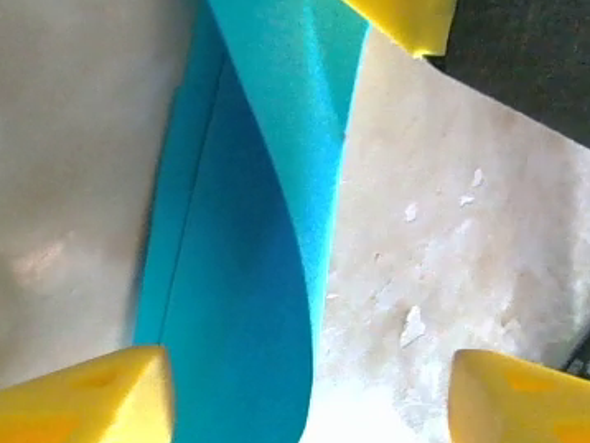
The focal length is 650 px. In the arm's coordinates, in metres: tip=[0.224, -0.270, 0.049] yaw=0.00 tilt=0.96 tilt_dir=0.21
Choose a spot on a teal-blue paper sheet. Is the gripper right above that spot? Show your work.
Teal-blue paper sheet: pixel (234, 277)
Spot straight below the gripper: (143, 303)
Gap right in the picture ≈ 0.016 m
Gap up in the picture ≈ 0.000 m
Picture right, in the arm's axes = (cos(yaw), sin(yaw)) = (cos(0.00), sin(0.00)) = (1.000, 0.000)
Picture up, in the arm's axes = (-sin(yaw), cos(yaw)) = (0.000, 1.000)
Move = gap right × picture right + gap up × picture up = 0.016 × (1.000, 0.000) + 0.000 × (0.000, 1.000) = (0.016, 0.000) m
New position = tip + move = (0.224, -0.270) + (0.016, 0.000) = (0.240, -0.270) m
Length of the move = √(0.016² + 0.000²) = 0.016 m
Lined up (within 0.02 m)? 0.016 < 0.02, so yes
